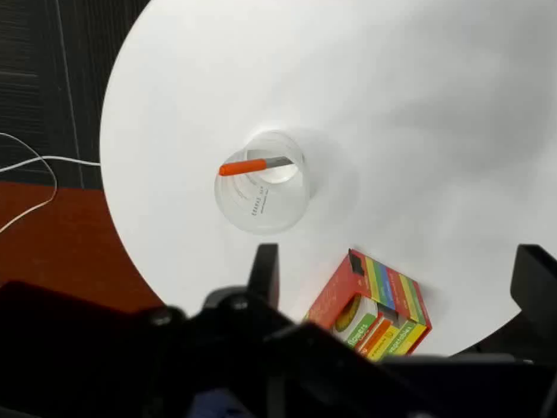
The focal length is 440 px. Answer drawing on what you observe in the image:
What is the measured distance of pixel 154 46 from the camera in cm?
48.9

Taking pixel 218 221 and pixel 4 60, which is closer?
pixel 218 221

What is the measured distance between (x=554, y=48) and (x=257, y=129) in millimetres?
334

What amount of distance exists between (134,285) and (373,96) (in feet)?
4.23

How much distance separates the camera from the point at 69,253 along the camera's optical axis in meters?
1.52

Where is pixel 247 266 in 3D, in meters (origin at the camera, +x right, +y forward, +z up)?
(-0.041, 0.592, -0.077)

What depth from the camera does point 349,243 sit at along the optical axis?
560 mm

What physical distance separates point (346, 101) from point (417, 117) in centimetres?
8.4

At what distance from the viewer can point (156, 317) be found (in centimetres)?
10.8

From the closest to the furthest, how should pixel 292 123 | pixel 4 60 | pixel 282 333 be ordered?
pixel 282 333 < pixel 292 123 < pixel 4 60

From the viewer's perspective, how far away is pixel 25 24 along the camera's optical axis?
1.18 metres

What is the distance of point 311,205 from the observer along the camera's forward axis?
1.783ft

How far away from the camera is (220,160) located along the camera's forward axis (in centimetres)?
53.8

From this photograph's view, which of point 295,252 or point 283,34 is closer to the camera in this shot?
point 283,34

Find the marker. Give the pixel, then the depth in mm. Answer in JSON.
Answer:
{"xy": [243, 168], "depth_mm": 423}

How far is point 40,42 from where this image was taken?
119.7 centimetres

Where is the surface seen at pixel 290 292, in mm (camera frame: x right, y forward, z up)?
(18, 600, -115)

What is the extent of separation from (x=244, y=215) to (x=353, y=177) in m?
0.15
